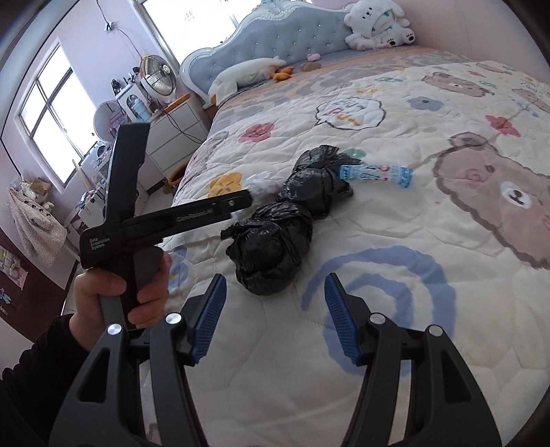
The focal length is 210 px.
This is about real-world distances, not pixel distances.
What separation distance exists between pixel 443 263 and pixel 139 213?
8.541ft

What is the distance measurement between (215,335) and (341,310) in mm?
117

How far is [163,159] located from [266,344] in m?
1.935

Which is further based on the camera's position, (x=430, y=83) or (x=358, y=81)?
(x=358, y=81)

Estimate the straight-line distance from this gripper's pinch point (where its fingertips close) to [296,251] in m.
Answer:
0.033

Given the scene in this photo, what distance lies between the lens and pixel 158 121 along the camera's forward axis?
1.413 metres

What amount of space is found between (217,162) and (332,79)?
0.669 m

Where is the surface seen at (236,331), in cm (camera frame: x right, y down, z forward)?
(-3.2, 8.7, 15.3)

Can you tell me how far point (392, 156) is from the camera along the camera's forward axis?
0.233 metres

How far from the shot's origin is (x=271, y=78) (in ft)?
4.209

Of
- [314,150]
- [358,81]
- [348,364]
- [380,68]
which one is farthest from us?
[380,68]

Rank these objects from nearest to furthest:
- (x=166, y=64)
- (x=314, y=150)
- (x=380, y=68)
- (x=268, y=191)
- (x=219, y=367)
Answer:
(x=219, y=367), (x=268, y=191), (x=314, y=150), (x=380, y=68), (x=166, y=64)

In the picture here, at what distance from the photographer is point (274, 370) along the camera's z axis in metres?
0.123

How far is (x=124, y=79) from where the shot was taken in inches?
50.79

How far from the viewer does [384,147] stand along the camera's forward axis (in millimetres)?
253

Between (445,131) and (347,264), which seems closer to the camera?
(347,264)

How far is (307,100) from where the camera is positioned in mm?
492

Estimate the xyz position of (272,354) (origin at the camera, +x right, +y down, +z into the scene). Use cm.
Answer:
(-0.3, 9.5, 13.2)

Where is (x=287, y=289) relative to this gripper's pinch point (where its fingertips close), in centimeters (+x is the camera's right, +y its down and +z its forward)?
(0.8, 1.8, 3.9)

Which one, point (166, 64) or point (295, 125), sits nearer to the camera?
point (295, 125)

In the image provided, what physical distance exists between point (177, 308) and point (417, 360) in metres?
0.210

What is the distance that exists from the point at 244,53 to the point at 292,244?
193.4 cm

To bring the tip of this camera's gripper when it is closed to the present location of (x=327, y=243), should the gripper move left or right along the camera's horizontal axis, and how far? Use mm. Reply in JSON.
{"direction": "right", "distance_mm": 45}

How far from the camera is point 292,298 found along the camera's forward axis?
6.34 inches

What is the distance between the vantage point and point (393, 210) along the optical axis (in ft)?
0.597

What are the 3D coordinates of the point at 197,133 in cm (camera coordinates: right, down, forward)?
(-65.2, -74.5, 155.8)

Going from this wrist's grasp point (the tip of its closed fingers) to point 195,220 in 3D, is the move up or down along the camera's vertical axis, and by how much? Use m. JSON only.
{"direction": "up", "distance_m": 0.038}
